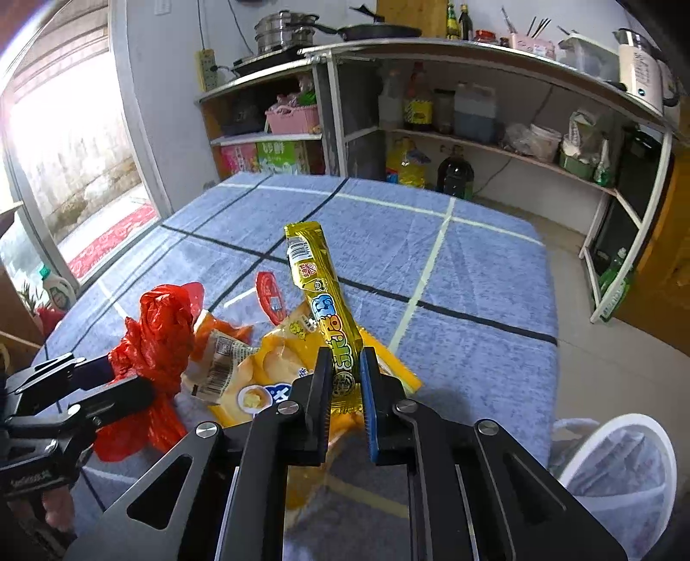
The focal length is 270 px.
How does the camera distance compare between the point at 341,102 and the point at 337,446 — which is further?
the point at 341,102

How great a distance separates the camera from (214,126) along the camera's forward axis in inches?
38.99

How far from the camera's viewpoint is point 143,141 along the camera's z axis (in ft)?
2.549

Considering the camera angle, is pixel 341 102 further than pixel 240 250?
Yes

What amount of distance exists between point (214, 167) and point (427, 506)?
1435 mm

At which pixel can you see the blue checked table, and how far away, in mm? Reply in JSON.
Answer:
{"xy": [474, 275], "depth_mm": 234}

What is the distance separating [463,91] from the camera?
0.657 metres

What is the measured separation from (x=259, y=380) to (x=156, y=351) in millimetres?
68

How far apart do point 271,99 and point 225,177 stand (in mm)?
507

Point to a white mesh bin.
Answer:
[621, 470]

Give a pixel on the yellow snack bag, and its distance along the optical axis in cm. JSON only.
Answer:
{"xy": [258, 380], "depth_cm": 15.7}

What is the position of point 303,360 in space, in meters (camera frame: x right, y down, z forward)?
(-0.027, 0.047, 0.172)

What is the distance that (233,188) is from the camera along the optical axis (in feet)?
1.474

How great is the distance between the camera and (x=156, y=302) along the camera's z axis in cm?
12.3

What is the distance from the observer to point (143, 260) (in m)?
0.314

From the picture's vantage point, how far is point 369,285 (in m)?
0.239

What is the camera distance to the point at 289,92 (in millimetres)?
796

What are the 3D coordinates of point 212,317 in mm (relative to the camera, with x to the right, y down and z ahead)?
(-113, 24, 209)

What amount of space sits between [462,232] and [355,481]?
0.905 feet

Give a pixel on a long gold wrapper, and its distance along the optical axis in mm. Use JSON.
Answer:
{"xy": [323, 302], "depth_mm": 133}

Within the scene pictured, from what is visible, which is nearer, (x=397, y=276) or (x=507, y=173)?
(x=397, y=276)
